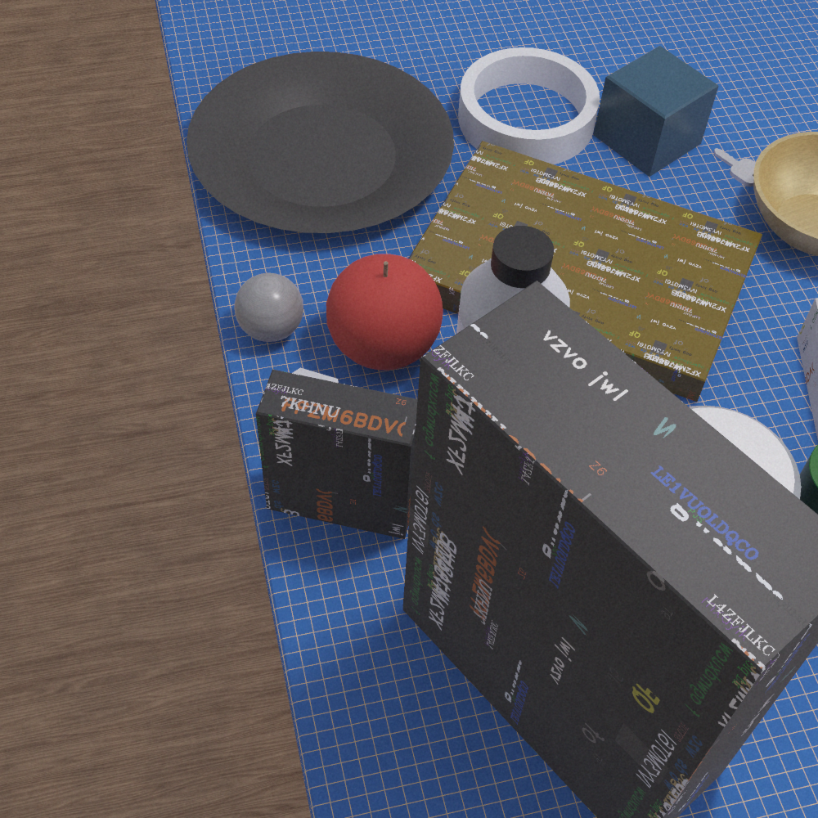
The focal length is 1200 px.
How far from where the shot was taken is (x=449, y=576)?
0.532 metres

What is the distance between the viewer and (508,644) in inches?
20.48

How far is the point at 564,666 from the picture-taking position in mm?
486

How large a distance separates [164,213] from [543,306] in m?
1.691

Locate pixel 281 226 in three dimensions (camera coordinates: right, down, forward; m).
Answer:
(-0.078, -0.111, 0.733)

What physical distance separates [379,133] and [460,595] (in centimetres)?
38.6

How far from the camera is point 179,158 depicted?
2132 millimetres

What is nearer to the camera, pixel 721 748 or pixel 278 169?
pixel 721 748

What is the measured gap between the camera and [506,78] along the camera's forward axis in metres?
0.843

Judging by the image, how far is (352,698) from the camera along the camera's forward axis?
579 mm

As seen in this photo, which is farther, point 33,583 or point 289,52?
point 33,583

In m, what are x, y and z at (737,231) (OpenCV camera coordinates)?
(0.203, -0.110, 0.742)

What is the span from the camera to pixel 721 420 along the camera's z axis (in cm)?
54.7

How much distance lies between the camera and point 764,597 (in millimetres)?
386

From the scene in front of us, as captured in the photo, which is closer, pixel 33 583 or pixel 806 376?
pixel 806 376

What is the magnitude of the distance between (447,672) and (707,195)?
15.02 inches

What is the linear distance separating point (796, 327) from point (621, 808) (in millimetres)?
335
